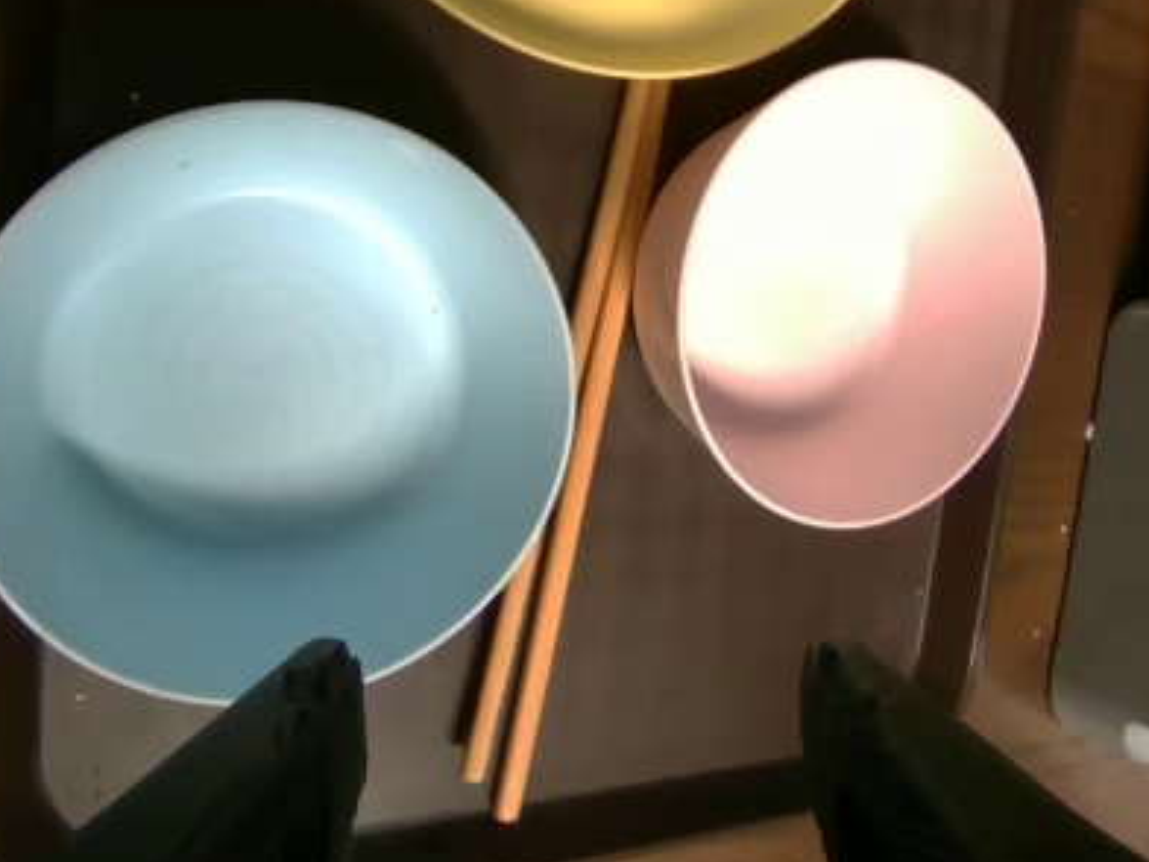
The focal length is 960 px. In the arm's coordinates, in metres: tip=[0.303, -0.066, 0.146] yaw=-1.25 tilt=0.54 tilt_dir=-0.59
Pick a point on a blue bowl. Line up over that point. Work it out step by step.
Blue bowl: at (259, 391)
Going straight down, the gripper lands at: (302, 412)
Gap right in the picture: about -0.009 m
Gap up in the picture: about 0.006 m
Picture right, in the arm's axes = (cos(yaw), sin(yaw)) = (cos(-1.25), sin(-1.25)) = (0.315, -0.949)
Picture up, in the arm's axes = (-sin(yaw), cos(yaw)) = (0.949, 0.315)
Move = gap right * picture right + gap up * picture up = -0.009 * (0.315, -0.949) + 0.006 * (0.949, 0.315) = (0.003, 0.010) m
New position = tip + move = (0.303, -0.066) + (0.003, 0.010) = (0.306, -0.056) m
Distance to move = sqrt(0.003^2 + 0.010^2) = 0.010 m
Lined up before the move (within 0.02 m)? 0.010 < 0.02, so yes
